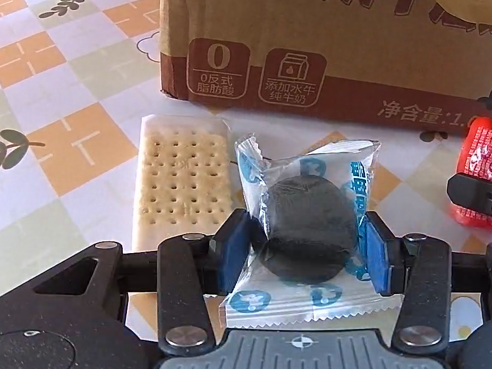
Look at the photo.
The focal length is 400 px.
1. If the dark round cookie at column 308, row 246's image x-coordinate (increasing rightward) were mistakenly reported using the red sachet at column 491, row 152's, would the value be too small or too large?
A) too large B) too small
A
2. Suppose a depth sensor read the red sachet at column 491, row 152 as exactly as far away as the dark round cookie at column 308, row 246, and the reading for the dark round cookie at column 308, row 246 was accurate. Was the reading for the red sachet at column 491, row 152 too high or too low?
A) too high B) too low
B
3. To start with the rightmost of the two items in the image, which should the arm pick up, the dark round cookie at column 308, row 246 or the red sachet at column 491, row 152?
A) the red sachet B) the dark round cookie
A
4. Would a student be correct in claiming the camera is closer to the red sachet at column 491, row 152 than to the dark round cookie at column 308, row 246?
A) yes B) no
B
